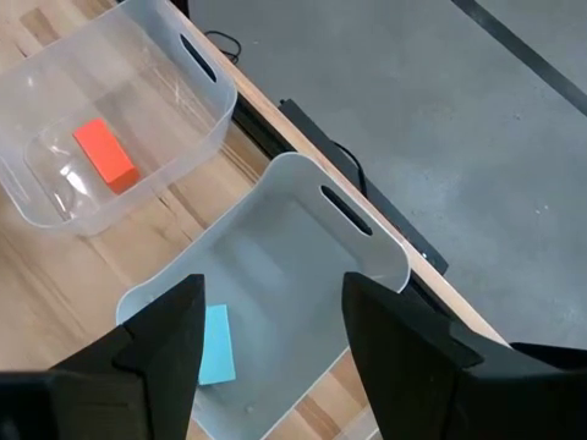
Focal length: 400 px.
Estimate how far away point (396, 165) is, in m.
1.362
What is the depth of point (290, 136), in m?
0.400
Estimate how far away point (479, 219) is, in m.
1.325
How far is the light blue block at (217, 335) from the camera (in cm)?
31.7
